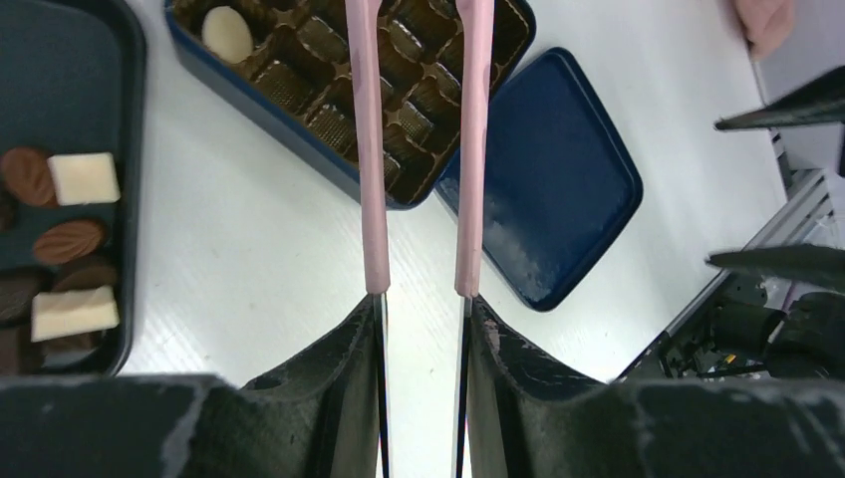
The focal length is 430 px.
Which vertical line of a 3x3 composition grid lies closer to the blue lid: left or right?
Right
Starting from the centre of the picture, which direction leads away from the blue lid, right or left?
Left
